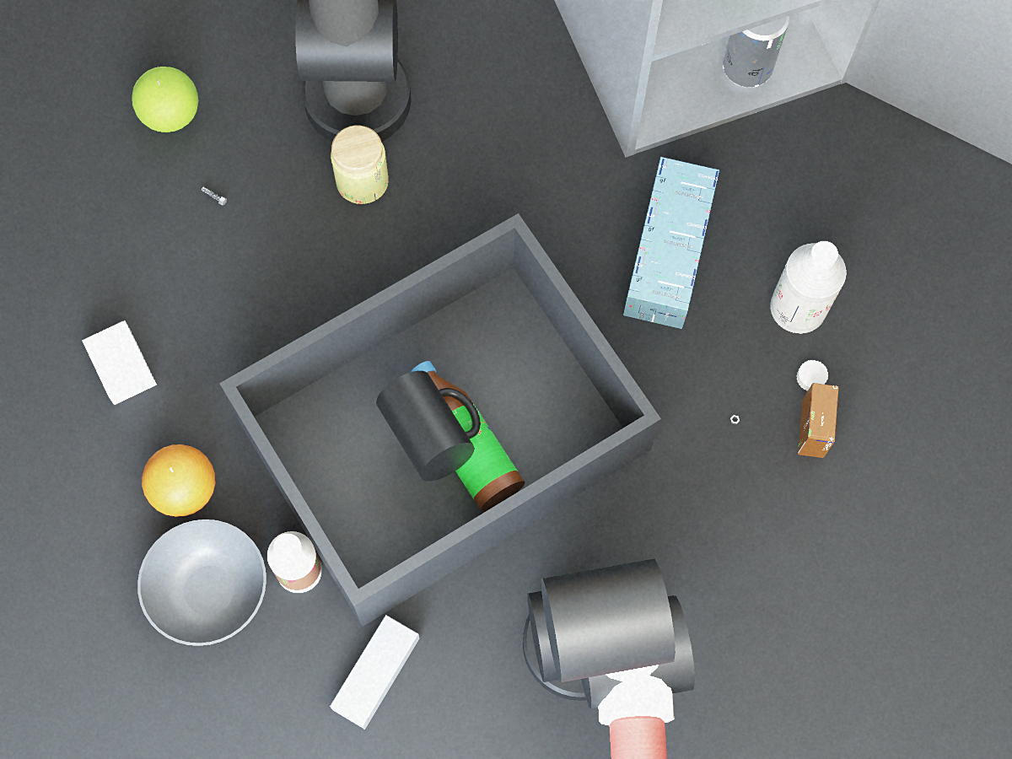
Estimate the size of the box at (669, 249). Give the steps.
Physical size ≈ 20.2 cm
Endpoints: (653, 321), (689, 163)
Apparent size = sqrt((689 - 653)^2 + (321 - 163)^2) = 162 px
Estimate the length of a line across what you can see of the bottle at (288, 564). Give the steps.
Physical size ≈ 5.1 cm
Endpoints: (274, 572), (315, 551)
Apparent size = sqrt((315 - 274)^2 + (572 - 551)^2) = 46 px
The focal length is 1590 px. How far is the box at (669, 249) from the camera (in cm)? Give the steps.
Depth = focal length * physical size / apparent size = 1590 * 20.2 / 162 = 198.3 cm
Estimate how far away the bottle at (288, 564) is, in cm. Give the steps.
Depth = focal length * physical size / apparent size = 1590 * 5.1 / 46 = 176.3 cm
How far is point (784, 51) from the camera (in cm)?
206.6
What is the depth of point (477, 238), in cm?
185.5
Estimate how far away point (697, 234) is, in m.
1.92
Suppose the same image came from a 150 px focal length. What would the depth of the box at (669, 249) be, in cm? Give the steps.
Depth = focal length * physical size / apparent size = 150 * 20.2 / 162 = 18.7 cm
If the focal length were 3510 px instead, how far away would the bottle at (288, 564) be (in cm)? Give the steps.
Depth = focal length * physical size / apparent size = 3510 * 5.1 / 46 = 389.2 cm
